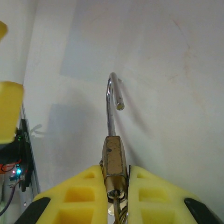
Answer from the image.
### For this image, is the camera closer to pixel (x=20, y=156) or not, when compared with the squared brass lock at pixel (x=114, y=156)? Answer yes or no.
no

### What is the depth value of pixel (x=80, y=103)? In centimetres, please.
Depth: 18.8 centimetres.

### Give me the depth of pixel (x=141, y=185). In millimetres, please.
Estimated at 72 millimetres.

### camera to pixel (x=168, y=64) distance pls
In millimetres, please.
It's roughly 95 millimetres from the lens.

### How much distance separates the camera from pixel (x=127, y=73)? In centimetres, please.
It's roughly 12.4 centimetres from the lens.

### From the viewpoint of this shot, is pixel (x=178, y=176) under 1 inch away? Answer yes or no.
no

